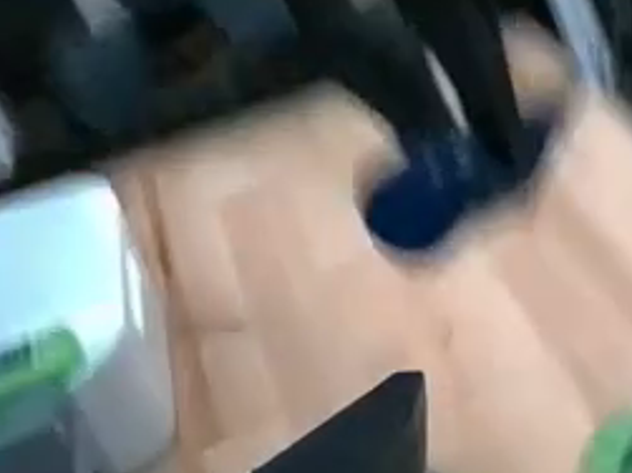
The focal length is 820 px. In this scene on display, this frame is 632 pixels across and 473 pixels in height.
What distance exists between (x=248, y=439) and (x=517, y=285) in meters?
0.165

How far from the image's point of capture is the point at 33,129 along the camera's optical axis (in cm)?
60.9

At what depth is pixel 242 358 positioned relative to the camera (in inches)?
18.23

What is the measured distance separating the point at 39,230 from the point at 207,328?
0.103 metres

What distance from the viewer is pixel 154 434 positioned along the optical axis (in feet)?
1.382

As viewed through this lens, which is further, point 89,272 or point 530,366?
point 89,272

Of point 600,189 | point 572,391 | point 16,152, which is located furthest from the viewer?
point 16,152

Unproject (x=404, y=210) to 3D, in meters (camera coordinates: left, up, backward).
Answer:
(-0.023, 0.007, -0.209)

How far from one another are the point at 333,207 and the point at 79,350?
173mm

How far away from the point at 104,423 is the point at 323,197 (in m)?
0.218

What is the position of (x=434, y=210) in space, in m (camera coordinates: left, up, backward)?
(-0.030, 0.007, -0.207)

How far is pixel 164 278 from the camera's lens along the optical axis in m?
0.528

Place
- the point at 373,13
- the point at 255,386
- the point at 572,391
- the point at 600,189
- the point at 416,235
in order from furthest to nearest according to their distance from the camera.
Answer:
the point at 600,189 > the point at 255,386 > the point at 572,391 > the point at 373,13 > the point at 416,235

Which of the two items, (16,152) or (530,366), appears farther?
(16,152)

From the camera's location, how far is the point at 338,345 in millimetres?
451

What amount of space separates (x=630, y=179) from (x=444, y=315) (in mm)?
155

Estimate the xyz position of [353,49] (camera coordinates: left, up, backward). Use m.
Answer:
(-0.011, 0.052, -0.231)

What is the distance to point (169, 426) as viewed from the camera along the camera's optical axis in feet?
1.414

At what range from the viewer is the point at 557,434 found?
14.61 inches

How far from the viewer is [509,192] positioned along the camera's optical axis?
8.98 inches

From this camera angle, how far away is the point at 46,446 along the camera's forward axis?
0.388m

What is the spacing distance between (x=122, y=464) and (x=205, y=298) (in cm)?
12.1
